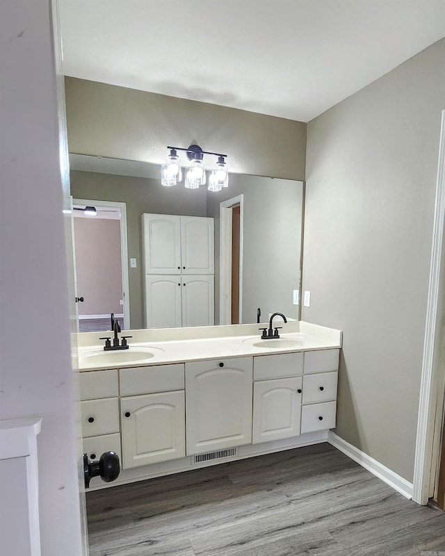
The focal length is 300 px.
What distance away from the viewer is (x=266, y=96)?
2.08m

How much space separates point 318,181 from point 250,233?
2.19ft

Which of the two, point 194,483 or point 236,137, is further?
point 236,137

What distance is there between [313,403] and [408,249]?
1.23 metres

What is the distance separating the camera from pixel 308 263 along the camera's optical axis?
253 centimetres

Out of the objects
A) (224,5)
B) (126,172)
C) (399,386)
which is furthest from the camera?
(126,172)

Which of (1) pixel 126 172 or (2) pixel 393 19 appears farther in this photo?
(1) pixel 126 172

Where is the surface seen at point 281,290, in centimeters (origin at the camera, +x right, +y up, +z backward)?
(50, -10, -257)

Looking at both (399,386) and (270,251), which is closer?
(399,386)

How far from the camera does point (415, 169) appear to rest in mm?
1663

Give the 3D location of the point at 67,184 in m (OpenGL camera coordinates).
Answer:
(-0.31, 0.19, -0.61)

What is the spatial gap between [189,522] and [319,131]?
2.69 meters

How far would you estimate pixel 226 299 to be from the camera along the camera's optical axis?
7.99 feet

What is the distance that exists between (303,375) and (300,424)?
1.16ft

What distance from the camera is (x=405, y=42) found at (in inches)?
60.7

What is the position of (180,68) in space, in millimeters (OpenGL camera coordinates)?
(-246, 1226, -1775)

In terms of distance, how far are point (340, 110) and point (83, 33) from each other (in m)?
1.66

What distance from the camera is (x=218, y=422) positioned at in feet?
6.34

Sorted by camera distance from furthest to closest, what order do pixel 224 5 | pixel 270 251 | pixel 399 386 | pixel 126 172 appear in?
pixel 270 251, pixel 126 172, pixel 399 386, pixel 224 5

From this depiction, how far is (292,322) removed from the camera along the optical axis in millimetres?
2596

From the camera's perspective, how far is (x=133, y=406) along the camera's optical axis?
1743 millimetres

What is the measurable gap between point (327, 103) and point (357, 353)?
1.78 m

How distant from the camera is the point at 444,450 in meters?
1.62
